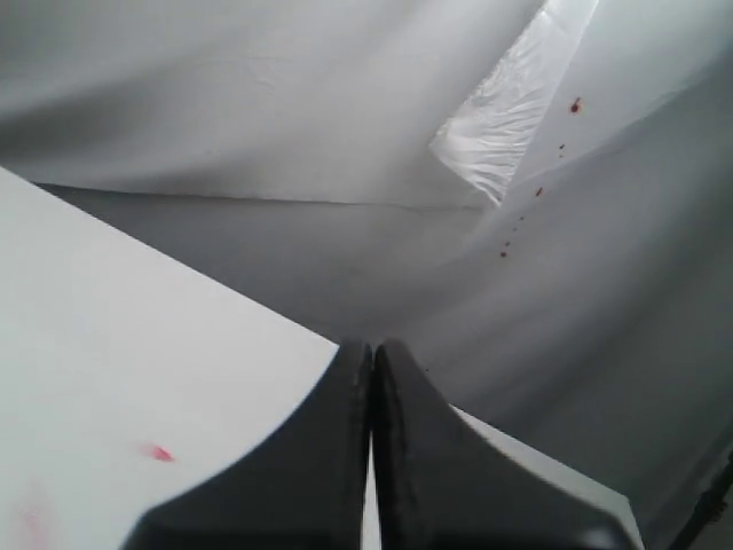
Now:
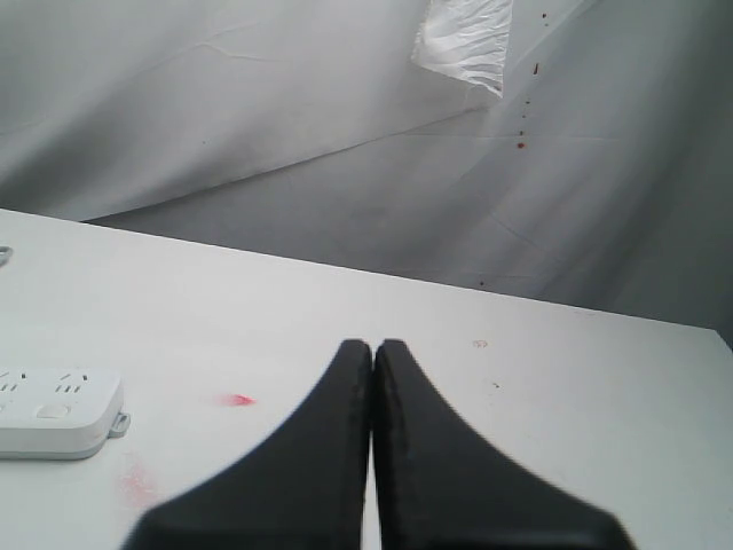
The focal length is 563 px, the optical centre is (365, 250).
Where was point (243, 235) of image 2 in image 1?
[215, 251]
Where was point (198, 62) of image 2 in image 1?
[228, 79]
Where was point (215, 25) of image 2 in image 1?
[256, 52]
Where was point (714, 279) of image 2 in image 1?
[642, 434]
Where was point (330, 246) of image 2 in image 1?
[296, 289]
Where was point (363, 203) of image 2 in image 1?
[341, 259]
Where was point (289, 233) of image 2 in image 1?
[261, 263]
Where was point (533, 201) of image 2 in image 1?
[499, 309]
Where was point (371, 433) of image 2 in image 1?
on the gripper
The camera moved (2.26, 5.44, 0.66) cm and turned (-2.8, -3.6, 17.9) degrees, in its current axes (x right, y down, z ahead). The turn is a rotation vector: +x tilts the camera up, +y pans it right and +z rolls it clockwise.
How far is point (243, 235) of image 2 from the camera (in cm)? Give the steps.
In image 1: (215, 251)
Lens distortion: small
Corrected for the turn = (215, 251) rotated by (2.8, 3.6, -17.9) degrees = (255, 264)
Parallax in y = 264 − 235 = 29 px
Pixels from centre = 264 − 250 = 14 px
Depth = (focal length × move down − pixels from centre × move ahead) ÷ parallax = (563 × 5.44 − 14 × 0.66) ÷ 29 = (3062.72 − 9.24) ÷ 29 = 3053.48 ÷ 29 = 105.3 cm
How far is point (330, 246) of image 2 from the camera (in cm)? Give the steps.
In image 1: (296, 289)
Lens distortion: small
Corrected for the turn = (296, 289) rotated by (2.8, 3.6, -17.9) degrees = (342, 275)
Parallax in y = 275 − 246 = 29 px
Pixels from centre = 275 − 250 = 25 px
Depth = (focal length × move down − pixels from centre × move ahead) ÷ parallax = (563 × 5.44 − 25 × 0.66) ÷ 29 = (3062.72 − 16.5) ÷ 29 = 3046.22 ÷ 29 = 105.0 cm
